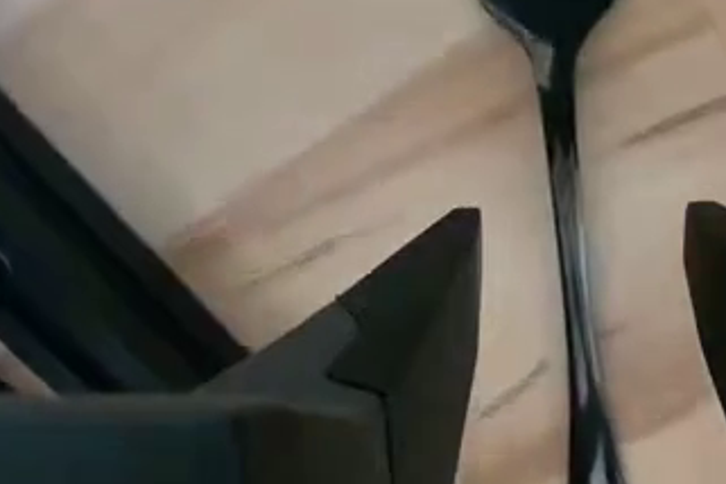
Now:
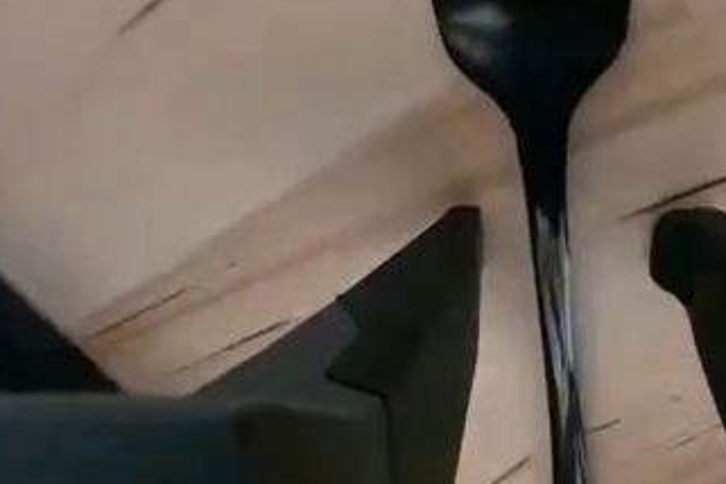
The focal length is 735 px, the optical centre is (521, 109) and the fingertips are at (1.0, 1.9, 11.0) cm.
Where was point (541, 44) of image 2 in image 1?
out of view
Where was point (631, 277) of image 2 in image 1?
[637, 190]
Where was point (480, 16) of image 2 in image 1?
out of view
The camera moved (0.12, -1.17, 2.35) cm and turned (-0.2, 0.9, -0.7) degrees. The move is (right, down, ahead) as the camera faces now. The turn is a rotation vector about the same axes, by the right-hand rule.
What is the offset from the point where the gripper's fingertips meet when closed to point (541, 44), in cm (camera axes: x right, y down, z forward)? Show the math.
In image 1: out of view, so can't triangulate
Depth by eye ≈ 9.6 cm
Right of the camera = (x − centre x) × depth ÷ focal length = (541 − 521) × 9.6 ÷ 735 = 0.3 cm
Down from the camera = (y − centre y) × depth ÷ focal length = (44 − 109) × 9.6 ÷ 735 = -0.8 cm
From the fingertips = (right, down, depth) − fingertips = (0.3, -0.8, 9.6) − (1.0, 1.9, 11.0) = (-0.7, -2.7, -1.4) cm
If I closed now, would that point be between the fingertips? no
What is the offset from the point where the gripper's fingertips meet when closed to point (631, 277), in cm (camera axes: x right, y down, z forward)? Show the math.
In image 1: (637, 190)
Lens distortion: small
Corrected for the turn = (637, 190) rotated by (0.2, -0.9, 0.7) degrees = (624, 189)
Disparity in y = 189 − 277 = -88 px
Pixels from centre = 189 − 109 = 80 px
Depth = (focal length × move down − pixels from centre × move ahead) ÷ disparity = (735 × (-1.17) − 80 × 2.35) ÷ (-88) = (-859.95 − 188) ÷ (-88) = -1047.95 ÷ (-88) = 11.9 cm
Right of the camera = (x − centre x) × depth ÷ focal length = (631 − 521) × 11.9 ÷ 735 = 1.8 cm
Down from the camera = (y − centre y) × depth ÷ focal length = (277 − 109) × 11.9 ÷ 735 = 2.7 cm
From the fingertips = (right, down, depth) − fingertips = (1.8, 2.7, 11.9) − (1.0, 1.9, 11.0) = (0.8, 0.8, 0.9) cm
If I closed now, would that point be between the fingertips? maybe
